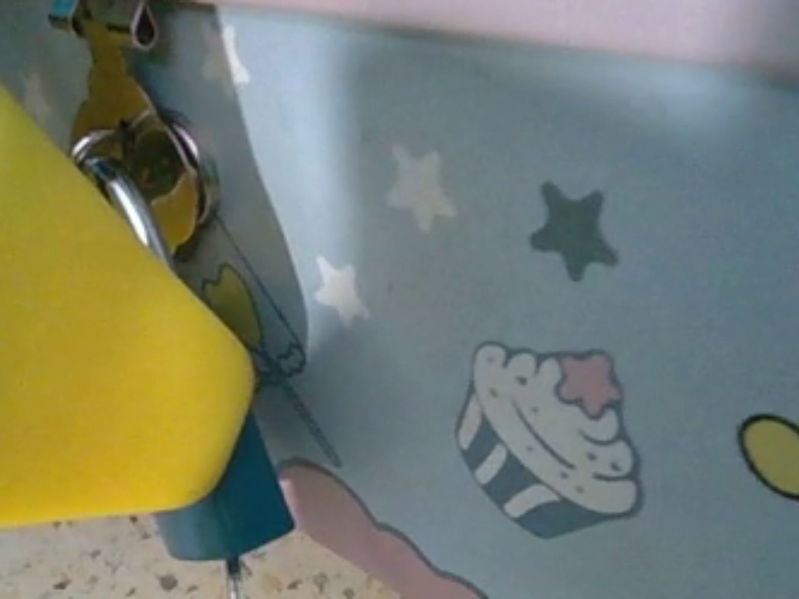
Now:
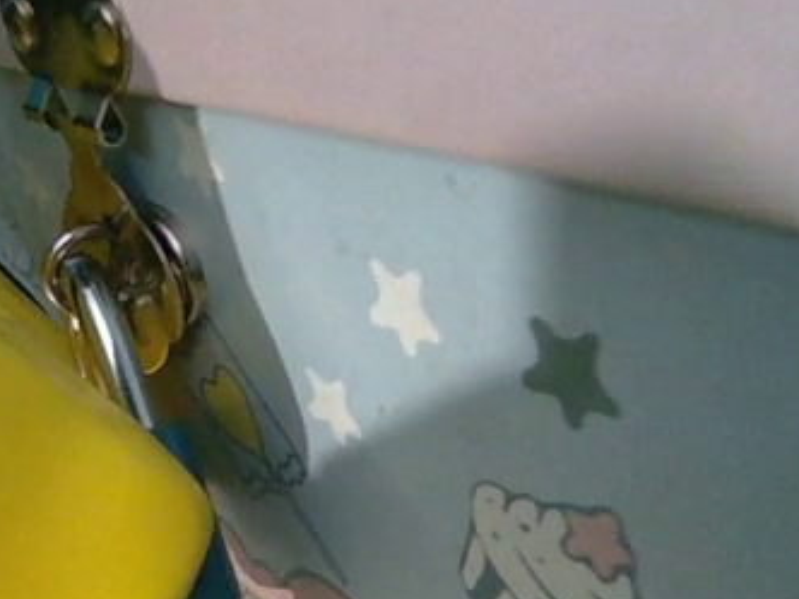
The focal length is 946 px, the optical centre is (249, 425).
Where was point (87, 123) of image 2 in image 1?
moved
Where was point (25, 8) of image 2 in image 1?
moved
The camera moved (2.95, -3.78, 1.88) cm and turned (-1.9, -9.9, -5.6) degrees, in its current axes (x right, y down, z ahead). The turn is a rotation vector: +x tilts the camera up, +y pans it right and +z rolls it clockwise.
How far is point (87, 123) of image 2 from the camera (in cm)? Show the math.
In image 1: it moved, so can't triangulate
Depth ≈ 8.2 cm
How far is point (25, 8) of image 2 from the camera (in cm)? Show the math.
In image 1: it moved, so can't triangulate
Depth ≈ 8.1 cm
